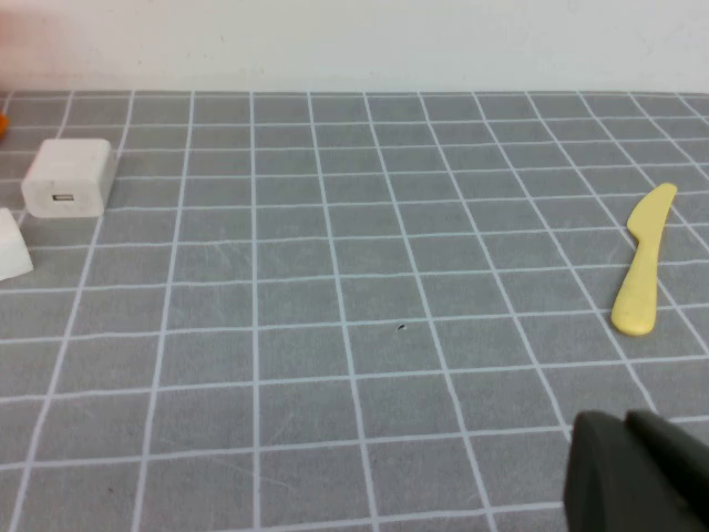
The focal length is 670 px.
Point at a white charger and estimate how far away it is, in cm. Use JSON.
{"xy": [70, 176], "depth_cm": 42.7}
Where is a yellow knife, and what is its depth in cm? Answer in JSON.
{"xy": [634, 313], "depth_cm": 40.0}
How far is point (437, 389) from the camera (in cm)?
35.0
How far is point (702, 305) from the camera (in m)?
0.420
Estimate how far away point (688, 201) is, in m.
0.510
